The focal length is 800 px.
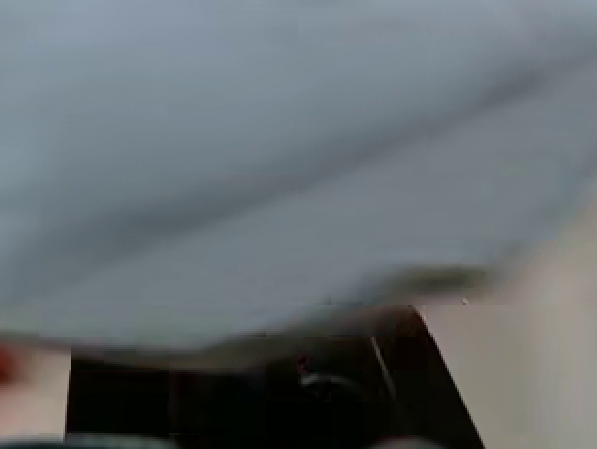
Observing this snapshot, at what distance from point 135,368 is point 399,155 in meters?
0.045

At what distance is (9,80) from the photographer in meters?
0.101

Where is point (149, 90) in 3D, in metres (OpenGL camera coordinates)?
(-0.020, 0.018, -0.105)

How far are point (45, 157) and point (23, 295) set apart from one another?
0.021 m

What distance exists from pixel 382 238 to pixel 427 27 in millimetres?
35

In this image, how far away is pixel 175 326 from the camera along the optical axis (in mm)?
85

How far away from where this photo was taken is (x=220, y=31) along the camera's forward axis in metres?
0.112

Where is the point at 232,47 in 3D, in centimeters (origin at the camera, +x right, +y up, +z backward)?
(-0.9, 2.5, -11.1)

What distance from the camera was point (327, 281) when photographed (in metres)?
0.091

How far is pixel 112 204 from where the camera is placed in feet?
0.311

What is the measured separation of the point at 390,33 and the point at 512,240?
33 millimetres

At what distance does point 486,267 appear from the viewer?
0.342 ft

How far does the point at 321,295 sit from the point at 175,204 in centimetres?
2.1

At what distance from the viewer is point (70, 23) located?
10.8 centimetres

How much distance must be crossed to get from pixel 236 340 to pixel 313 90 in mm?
40

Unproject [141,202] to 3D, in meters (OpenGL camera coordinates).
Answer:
(-0.019, 0.003, -0.096)

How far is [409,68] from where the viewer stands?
111 millimetres

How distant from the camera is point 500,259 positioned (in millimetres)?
105
